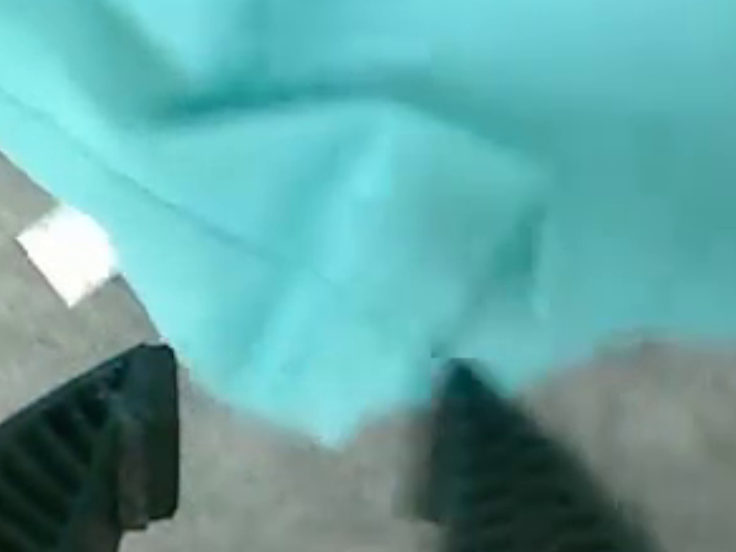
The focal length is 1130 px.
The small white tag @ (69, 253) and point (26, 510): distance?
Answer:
approx 4.9in
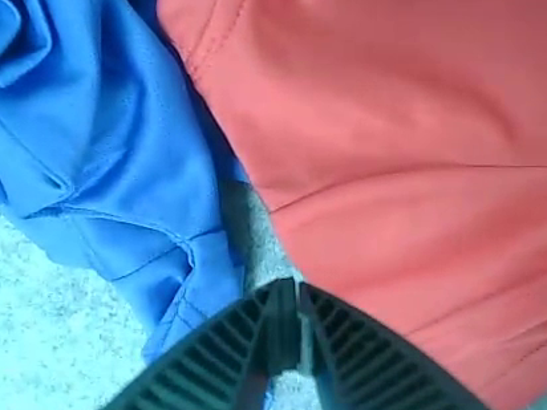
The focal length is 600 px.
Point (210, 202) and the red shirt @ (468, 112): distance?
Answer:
approx 3.6in
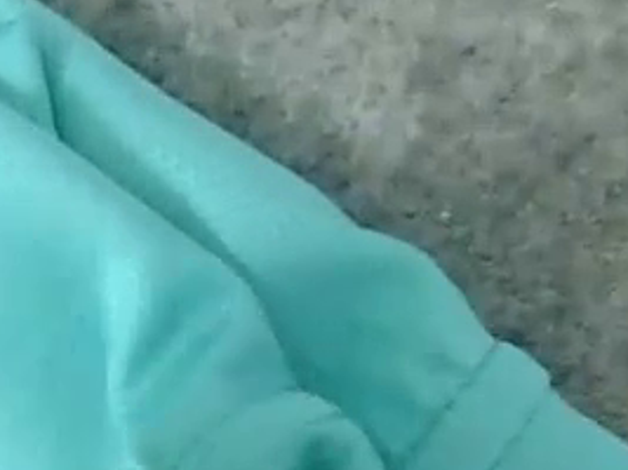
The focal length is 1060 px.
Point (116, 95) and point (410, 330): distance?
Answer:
approx 1.7in
